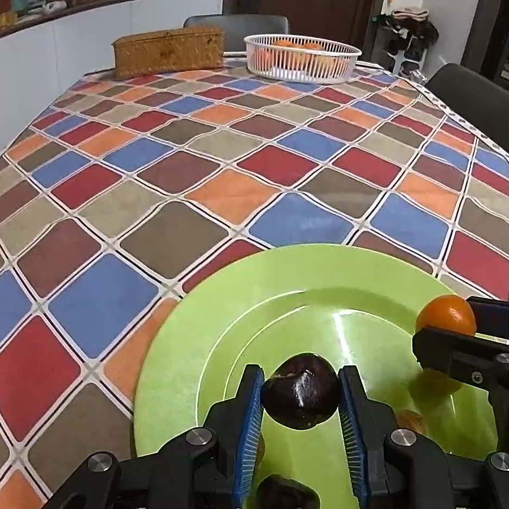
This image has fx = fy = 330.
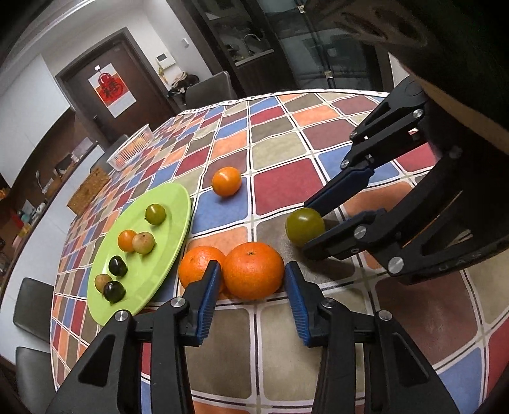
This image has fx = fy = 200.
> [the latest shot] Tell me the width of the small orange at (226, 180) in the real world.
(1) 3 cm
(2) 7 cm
(1)
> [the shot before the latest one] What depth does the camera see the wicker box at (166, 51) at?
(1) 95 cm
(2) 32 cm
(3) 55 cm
(3)
